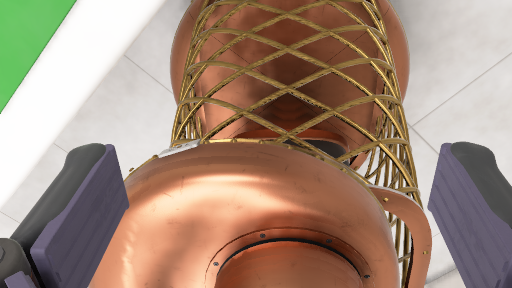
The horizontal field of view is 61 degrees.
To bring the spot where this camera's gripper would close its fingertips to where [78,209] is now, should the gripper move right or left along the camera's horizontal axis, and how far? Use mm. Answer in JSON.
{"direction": "left", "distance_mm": 51}

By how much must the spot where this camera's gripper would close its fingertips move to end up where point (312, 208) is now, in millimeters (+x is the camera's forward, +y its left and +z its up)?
(275, -48, -52)

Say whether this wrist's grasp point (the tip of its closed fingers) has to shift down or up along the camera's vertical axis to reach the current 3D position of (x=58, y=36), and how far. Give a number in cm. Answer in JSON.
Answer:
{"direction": "up", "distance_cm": 11.3}

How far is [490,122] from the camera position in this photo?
1.22m

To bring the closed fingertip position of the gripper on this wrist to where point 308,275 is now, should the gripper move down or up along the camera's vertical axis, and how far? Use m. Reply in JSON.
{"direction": "down", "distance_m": 0.108}

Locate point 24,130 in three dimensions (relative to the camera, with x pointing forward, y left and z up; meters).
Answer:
(0.479, 0.256, 0.015)

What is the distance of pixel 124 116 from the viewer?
1281 millimetres

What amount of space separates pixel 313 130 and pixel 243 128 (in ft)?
0.55

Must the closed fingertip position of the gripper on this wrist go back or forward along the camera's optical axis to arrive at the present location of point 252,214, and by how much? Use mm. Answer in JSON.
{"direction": "forward", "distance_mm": 281}

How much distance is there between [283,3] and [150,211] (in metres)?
0.59

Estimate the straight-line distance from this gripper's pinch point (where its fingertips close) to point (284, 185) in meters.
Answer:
0.28

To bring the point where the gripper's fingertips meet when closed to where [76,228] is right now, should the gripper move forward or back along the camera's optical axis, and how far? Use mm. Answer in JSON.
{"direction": "back", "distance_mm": 28}

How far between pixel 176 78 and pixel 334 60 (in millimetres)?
358

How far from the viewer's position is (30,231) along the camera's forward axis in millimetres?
101

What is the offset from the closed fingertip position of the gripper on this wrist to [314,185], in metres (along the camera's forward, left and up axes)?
(0.280, -0.050, -0.030)

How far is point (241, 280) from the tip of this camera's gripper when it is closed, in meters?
0.29

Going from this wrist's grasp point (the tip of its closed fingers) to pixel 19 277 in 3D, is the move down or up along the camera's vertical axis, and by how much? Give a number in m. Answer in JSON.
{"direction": "down", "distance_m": 0.018}

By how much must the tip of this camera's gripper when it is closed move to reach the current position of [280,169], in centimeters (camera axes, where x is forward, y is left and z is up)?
(27.9, -1.8, -1.5)

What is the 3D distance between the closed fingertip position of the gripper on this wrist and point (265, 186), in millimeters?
274

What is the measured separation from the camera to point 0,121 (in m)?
0.47
